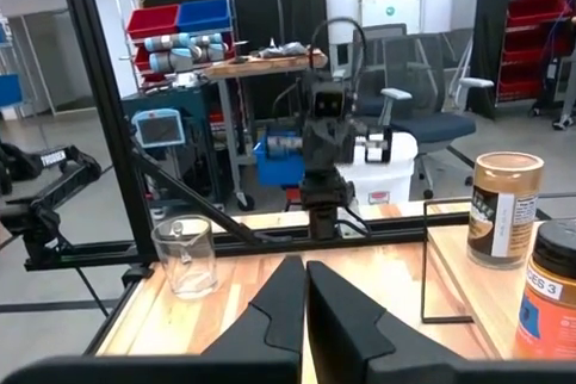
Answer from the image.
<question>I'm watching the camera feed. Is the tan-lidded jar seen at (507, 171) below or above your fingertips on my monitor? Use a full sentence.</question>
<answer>The tan-lidded jar seen at (507, 171) appears above the fingertips in the camera image.</answer>
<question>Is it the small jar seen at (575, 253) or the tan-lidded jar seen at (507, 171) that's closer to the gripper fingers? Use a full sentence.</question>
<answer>Considering the small jar seen at (575, 253) and the tan-lidded jar seen at (507, 171), the one nearest the gripper tips turns out to be the small jar.</answer>
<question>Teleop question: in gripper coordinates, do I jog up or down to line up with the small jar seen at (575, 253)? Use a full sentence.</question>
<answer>For pointing at the small jar seen at (575, 253), the required vertical shift in the gripper's own frame is down.</answer>
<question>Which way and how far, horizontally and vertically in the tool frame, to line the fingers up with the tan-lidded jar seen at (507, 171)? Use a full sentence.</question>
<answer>The alignment correction needed for the tan-lidded jar seen at (507, 171) in the end effector's frame is 21.6 cm right and 3.8 cm down.</answer>
